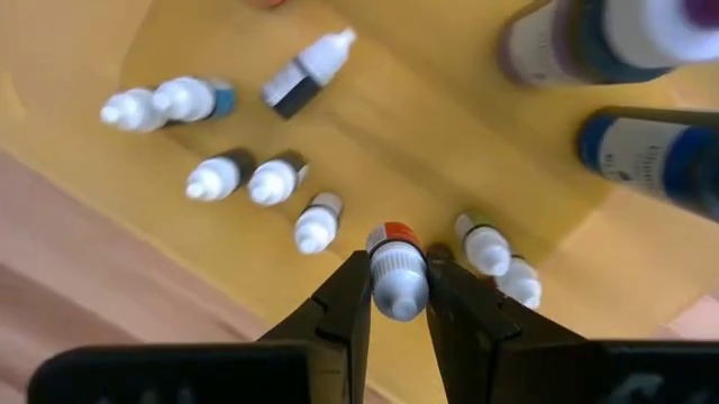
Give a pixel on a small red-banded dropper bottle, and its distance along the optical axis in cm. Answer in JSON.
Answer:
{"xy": [398, 273], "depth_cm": 10.2}

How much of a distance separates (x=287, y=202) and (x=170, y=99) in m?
0.078

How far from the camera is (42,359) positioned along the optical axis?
0.243m

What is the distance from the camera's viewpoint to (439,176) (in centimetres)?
19.0

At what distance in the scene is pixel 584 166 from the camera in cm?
18.3

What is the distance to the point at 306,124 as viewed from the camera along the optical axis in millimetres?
186

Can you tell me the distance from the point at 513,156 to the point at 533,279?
62mm

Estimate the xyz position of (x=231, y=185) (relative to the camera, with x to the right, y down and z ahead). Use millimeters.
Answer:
(-58, -8, 162)

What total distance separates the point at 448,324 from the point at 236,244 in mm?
162

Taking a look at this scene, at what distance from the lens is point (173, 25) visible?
0.176m

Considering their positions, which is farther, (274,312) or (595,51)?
(274,312)

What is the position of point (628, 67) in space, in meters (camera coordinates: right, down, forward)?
(0.069, -0.035, 0.094)

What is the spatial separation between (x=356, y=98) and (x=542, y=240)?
12.4cm

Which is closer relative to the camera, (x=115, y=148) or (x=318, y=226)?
(x=318, y=226)

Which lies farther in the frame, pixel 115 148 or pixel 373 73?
pixel 115 148

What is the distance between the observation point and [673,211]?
18.8 centimetres

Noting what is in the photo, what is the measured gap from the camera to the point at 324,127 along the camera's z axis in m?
0.186

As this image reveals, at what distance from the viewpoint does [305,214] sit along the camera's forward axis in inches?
6.55
